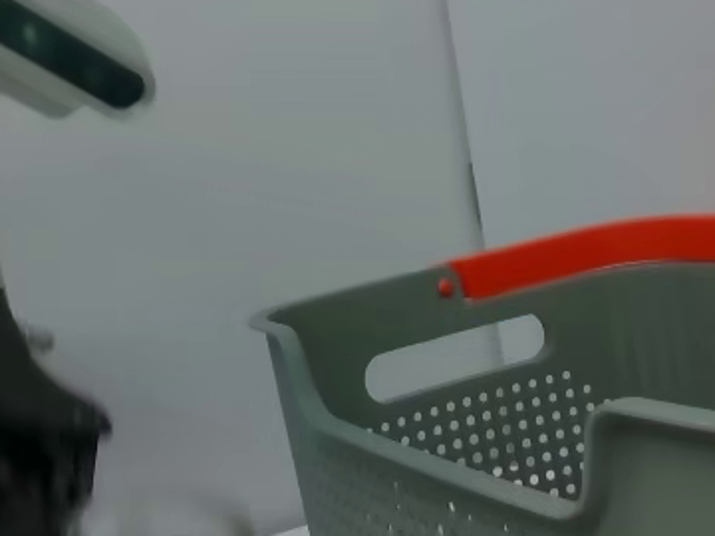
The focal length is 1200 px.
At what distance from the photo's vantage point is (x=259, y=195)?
836 mm

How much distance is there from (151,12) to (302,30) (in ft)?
0.354

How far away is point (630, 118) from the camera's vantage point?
0.741 metres

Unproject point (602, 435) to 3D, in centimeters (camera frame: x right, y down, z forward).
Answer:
(6.6, 4.5, 33.5)

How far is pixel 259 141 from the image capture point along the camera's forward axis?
2.731 ft

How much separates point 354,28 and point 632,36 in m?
0.210

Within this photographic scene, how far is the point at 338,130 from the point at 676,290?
0.288m

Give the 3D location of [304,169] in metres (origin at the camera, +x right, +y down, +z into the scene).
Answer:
(-0.037, -0.070, 0.847)

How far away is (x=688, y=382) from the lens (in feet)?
2.188

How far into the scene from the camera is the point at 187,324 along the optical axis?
824mm

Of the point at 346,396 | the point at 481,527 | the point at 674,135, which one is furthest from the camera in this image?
the point at 674,135

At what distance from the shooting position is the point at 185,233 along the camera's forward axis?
32.22 inches

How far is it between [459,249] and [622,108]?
19.8 cm

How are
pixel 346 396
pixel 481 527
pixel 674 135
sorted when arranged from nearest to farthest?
1. pixel 481 527
2. pixel 346 396
3. pixel 674 135

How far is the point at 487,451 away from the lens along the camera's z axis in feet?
2.146

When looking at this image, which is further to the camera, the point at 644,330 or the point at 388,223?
the point at 388,223

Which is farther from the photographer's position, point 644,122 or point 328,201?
point 328,201

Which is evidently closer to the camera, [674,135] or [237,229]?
[674,135]

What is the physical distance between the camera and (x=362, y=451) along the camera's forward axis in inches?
18.33

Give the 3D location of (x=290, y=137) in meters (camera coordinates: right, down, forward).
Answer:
(-0.047, -0.092, 0.841)

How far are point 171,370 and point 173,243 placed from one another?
88 millimetres

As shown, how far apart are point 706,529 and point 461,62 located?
594mm

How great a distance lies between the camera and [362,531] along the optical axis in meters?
0.504
